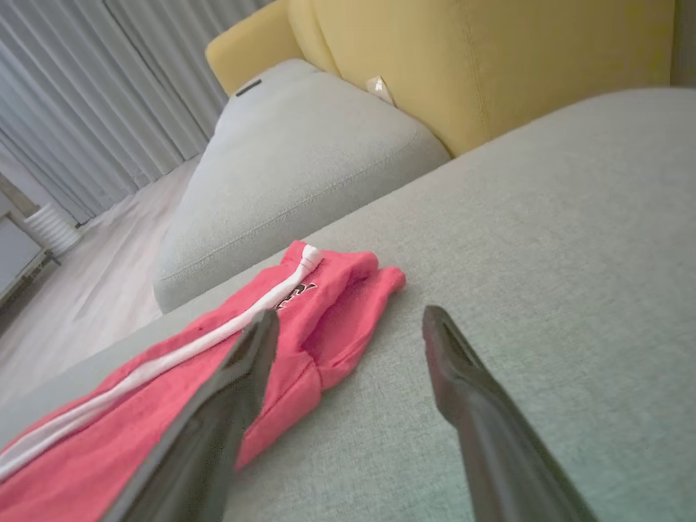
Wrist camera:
measured depth of point column 85, row 141 ... 325.7 centimetres.
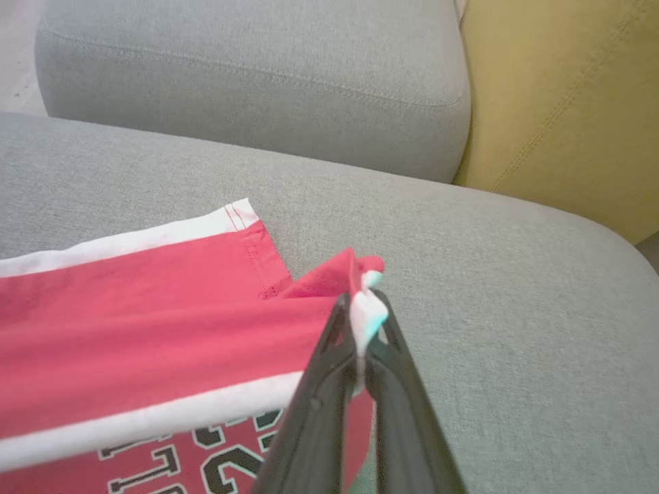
measured depth of point column 286, row 208 ... 24.9 centimetres.
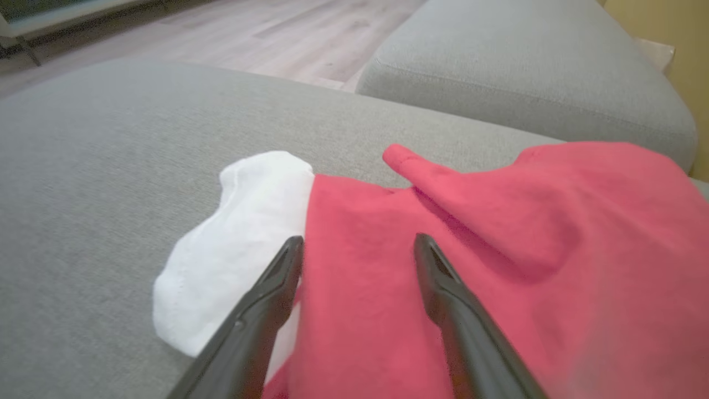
measured depth of point column 123, row 21 ... 168.1 centimetres.
